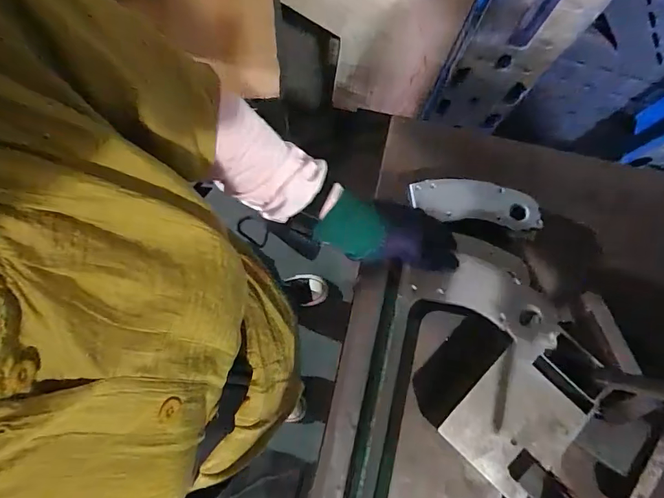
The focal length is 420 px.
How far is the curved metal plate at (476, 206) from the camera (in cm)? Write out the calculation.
Opposite edges: (408, 194), (541, 213)
Physical size ≈ 18.9 cm
Size in pixels = √((541 - 408)² + (213 - 194)²) = 134 px
Distance from the camera = focal length × physical size / size in pixels = 420 × 18.9 / 134 = 59.2 cm
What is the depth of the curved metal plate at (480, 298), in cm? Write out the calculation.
Opposite edges: (406, 267), (557, 344)
Physical size ≈ 18.9 cm
Size in pixels = √((557 - 406)² + (344 - 267)²) = 169 px
Distance from the camera = focal length × physical size / size in pixels = 420 × 18.9 / 169 = 47.0 cm
